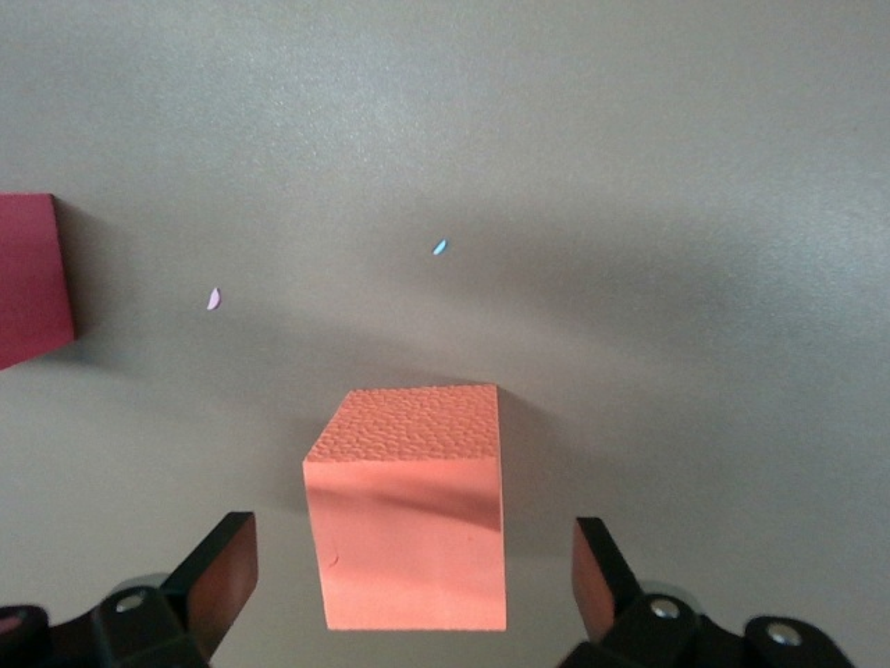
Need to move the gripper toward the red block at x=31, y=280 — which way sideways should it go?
left
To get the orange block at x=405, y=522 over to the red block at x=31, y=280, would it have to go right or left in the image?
left
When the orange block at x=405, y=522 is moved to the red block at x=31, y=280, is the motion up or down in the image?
up
